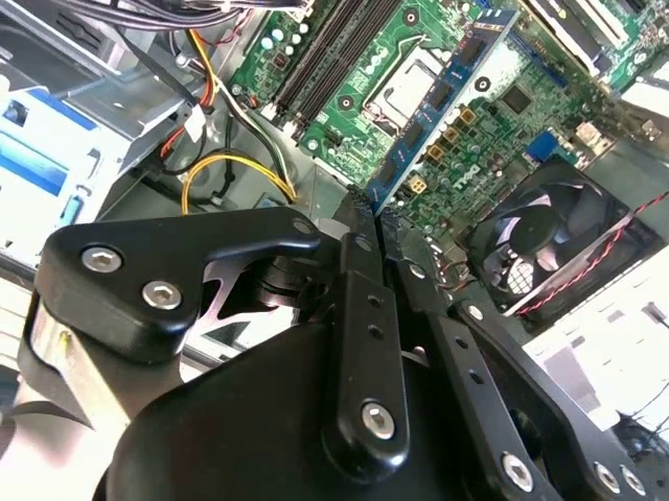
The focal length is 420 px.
What's the depth of the spot at (337, 315) in this frame?
Options: 3 cm | 6 cm | 4 cm | 9 cm
9 cm
What's the depth of the spot at (143, 304) in this frame?
Options: 11 cm | 18 cm | 29 cm | 7 cm
7 cm
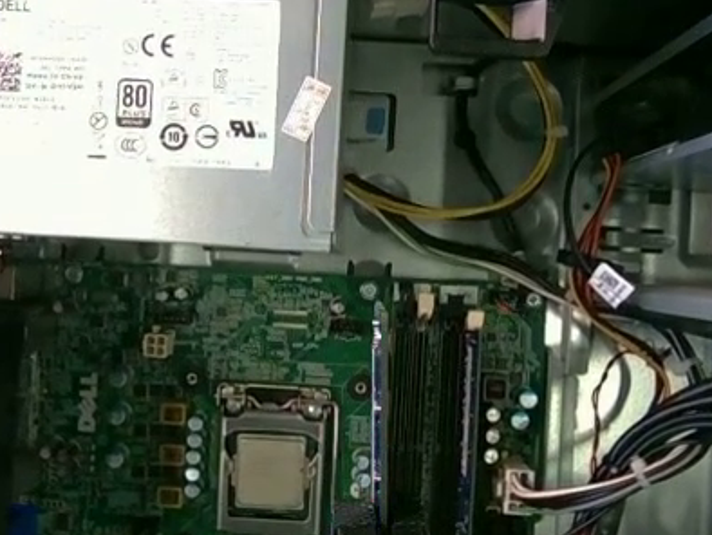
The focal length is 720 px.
What's the depth of the spot at (253, 302) in this frame?
Options: 32 cm | 54 cm
32 cm
What's the depth of the spot at (570, 55) in this frame?
Options: 32 cm | 46 cm
32 cm
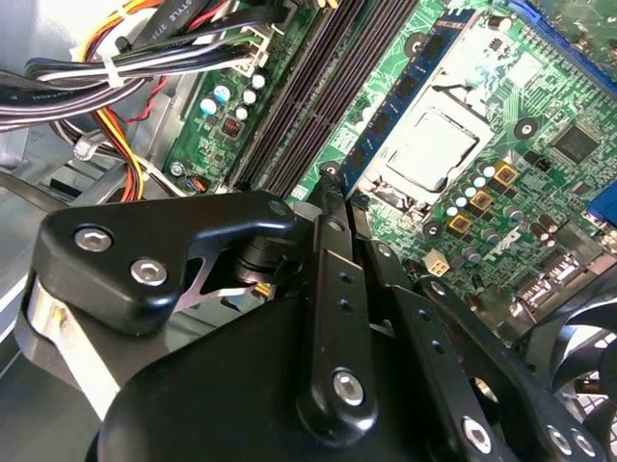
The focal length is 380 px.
What's the depth of the spot at (572, 398) in this frame?
Options: 18 cm | 35 cm
18 cm
What's the depth of the spot at (285, 373) in this frame?
Options: 7 cm | 15 cm | 22 cm | 10 cm
7 cm
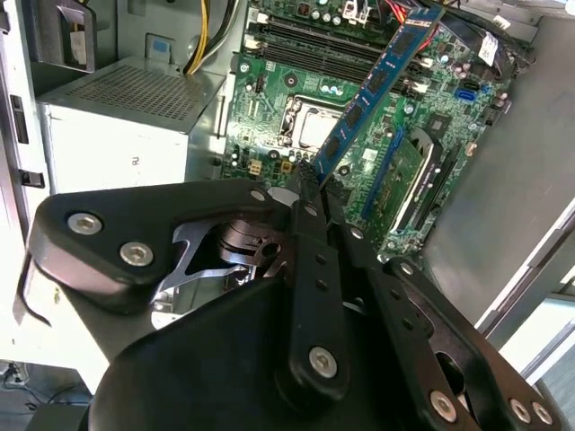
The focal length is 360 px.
What's the depth of the spot at (29, 200) in this frame?
Options: 99 cm | 46 cm | 10 cm | 21 cm
21 cm
What's the depth of the spot at (189, 95) in this frame?
Options: 26 cm | 17 cm
26 cm
